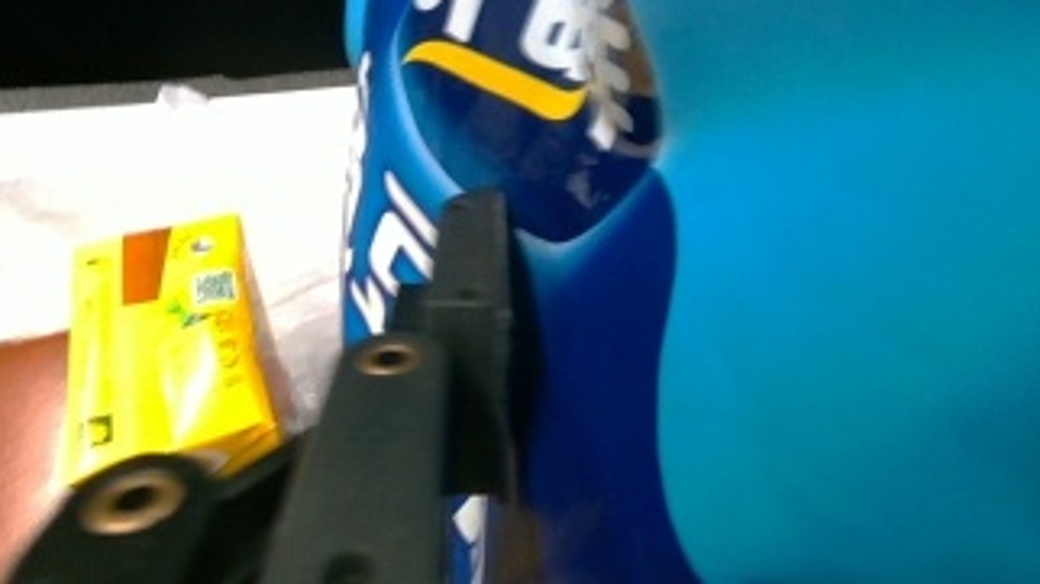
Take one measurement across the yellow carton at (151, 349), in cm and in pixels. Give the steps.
Physical size ≈ 4.2 cm
Opposite edges: (67, 355), (264, 342)
Size in the image = sqrt((264 - 67)^2 + (355 - 342)^2) = 197 px
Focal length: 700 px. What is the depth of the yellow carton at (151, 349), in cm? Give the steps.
Distance = focal length * physical size / size in the image = 700 * 4.2 / 197 = 14.9 cm
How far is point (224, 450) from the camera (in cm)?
14.5
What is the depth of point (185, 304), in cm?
16.3
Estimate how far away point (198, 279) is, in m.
0.168
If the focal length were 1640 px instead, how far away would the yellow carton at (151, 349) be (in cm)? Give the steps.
Distance = focal length * physical size / size in the image = 1640 * 4.2 / 197 = 35.0 cm
